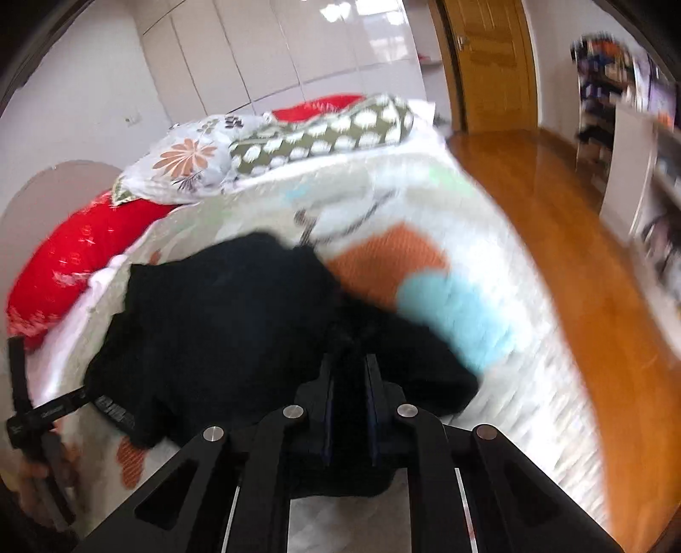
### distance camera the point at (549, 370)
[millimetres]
143 mm

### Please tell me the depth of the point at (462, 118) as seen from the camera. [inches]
75 in

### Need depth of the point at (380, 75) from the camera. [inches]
53 in

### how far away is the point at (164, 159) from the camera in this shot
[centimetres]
52 cm

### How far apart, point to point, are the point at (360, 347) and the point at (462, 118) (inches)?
106 in

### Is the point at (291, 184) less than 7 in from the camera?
nope

